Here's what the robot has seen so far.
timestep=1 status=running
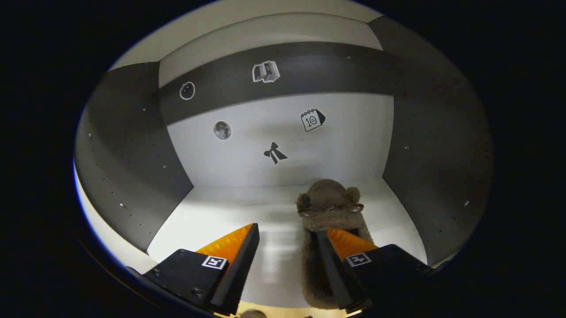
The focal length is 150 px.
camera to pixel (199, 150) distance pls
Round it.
29 cm
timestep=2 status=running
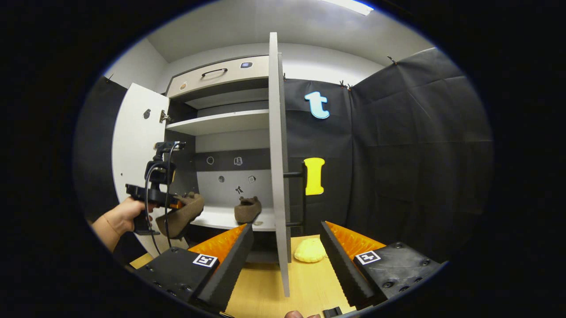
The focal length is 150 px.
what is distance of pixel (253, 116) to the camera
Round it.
48 cm
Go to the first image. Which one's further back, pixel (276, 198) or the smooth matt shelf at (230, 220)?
pixel (276, 198)
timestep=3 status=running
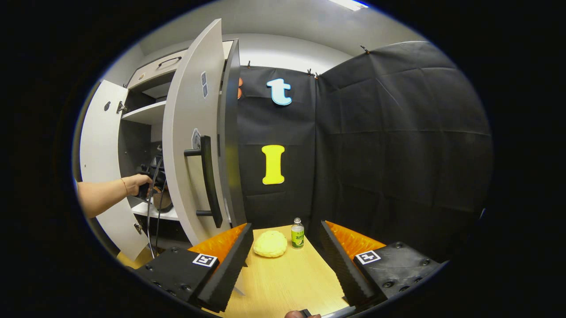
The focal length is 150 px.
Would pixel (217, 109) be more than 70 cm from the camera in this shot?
no
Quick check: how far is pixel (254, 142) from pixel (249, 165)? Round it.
19 cm
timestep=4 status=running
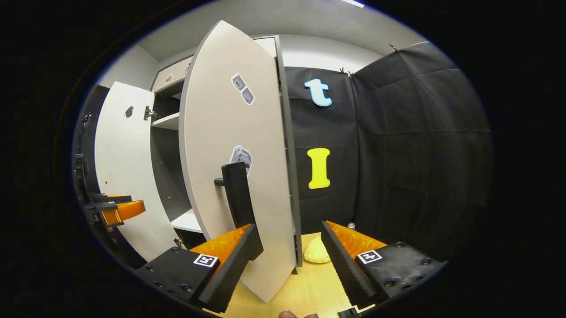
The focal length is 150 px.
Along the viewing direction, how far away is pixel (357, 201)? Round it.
105 cm
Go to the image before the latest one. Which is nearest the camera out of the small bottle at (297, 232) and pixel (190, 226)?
pixel (190, 226)
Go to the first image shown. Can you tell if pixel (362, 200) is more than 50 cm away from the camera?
no
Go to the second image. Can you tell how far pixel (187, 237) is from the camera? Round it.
50 cm
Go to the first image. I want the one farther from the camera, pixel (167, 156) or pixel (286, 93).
pixel (167, 156)
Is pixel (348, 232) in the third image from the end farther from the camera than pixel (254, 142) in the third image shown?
no
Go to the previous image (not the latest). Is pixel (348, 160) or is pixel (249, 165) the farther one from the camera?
pixel (249, 165)
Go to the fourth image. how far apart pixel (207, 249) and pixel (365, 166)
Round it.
114 cm
